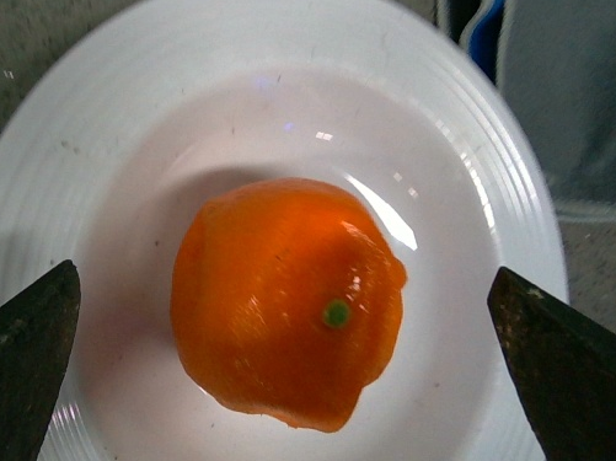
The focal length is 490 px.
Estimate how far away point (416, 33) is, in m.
0.186
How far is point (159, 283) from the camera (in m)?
0.159
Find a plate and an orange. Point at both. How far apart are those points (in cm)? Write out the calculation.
Plate: pixel (234, 80), depth ≈ 16.5 cm
Orange: pixel (289, 278), depth ≈ 12.2 cm
Difference in the image plane ≈ 6.1 cm
Depth difference = 16.5 - 12.2 = 4.3 cm
Distance = √(difference in the image plane² + depth difference²) = √(6.1² + 4.3²) = 7.5 cm
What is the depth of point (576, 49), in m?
0.251
